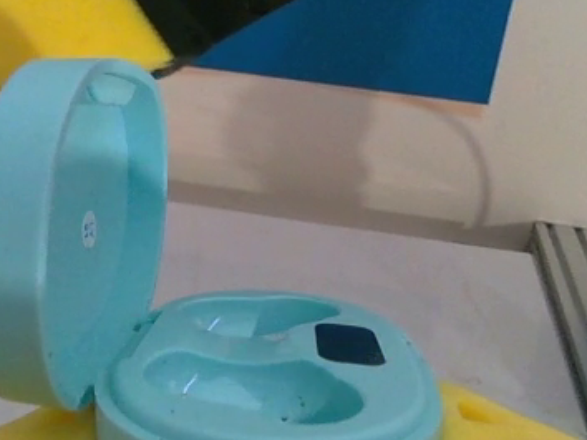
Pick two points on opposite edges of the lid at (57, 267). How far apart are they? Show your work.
Actual size ≈ 3.4 cm
Edges: (39, 405), (85, 61)
Size in pixels = √((85 - 39)² + (405 - 61)²) = 347 px
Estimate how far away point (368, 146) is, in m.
0.71
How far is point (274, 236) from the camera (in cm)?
65.3
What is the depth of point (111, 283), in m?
0.09
